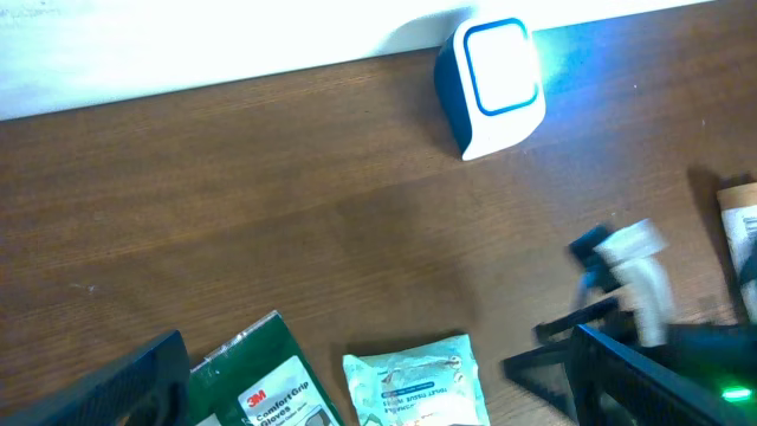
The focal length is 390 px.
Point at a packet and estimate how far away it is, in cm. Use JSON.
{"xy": [414, 386], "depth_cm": 34.0}
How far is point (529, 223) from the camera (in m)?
0.431
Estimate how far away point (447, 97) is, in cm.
41.4
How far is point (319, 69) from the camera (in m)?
0.419
